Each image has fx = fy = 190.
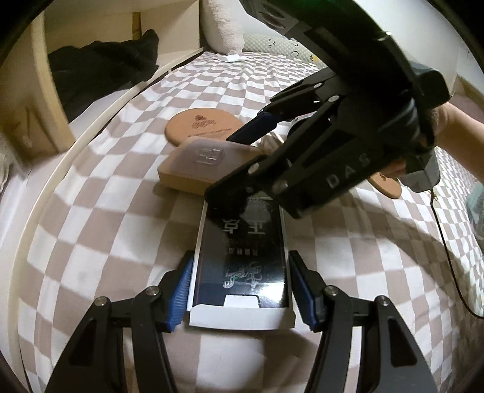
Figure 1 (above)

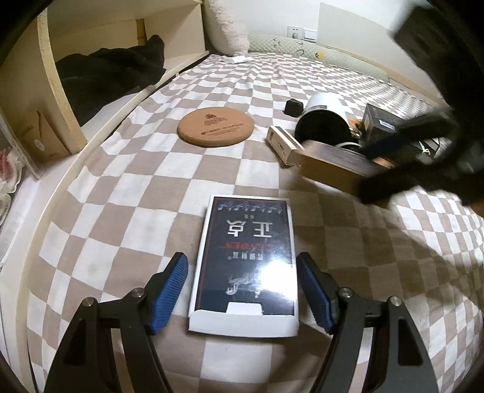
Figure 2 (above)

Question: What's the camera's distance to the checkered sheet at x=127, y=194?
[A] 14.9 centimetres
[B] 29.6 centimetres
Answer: A

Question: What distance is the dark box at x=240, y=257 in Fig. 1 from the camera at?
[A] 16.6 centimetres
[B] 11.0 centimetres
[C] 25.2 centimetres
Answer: B

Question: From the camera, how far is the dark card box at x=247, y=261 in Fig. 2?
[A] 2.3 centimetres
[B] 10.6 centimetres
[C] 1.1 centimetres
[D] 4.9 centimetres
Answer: B

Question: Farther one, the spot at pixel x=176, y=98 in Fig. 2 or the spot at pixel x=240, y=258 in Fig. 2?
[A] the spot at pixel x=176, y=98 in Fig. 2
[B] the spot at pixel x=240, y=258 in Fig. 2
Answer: A

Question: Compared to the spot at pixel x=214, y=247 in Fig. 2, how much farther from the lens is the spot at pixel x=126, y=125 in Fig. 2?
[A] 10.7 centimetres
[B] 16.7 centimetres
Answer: A

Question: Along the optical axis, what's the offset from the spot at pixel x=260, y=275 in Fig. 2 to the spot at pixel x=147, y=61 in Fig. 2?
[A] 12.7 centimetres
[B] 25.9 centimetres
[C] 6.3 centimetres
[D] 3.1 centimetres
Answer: A

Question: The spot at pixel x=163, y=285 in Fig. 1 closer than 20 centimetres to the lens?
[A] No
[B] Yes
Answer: B

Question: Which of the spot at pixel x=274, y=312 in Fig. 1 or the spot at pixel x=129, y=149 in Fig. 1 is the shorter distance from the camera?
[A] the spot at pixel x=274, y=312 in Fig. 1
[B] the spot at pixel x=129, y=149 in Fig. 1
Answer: A

